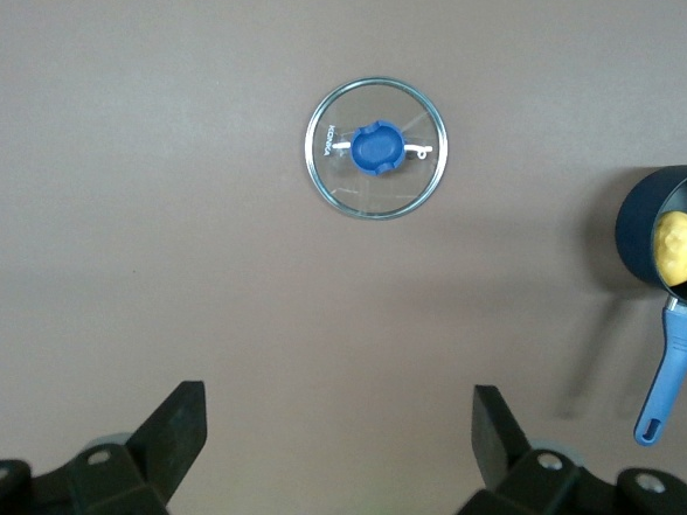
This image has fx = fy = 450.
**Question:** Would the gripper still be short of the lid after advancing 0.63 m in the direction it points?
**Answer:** No

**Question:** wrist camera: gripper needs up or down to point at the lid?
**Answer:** The answer is up.

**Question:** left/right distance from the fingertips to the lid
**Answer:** Roughly 0.019 m to the right for the lid.

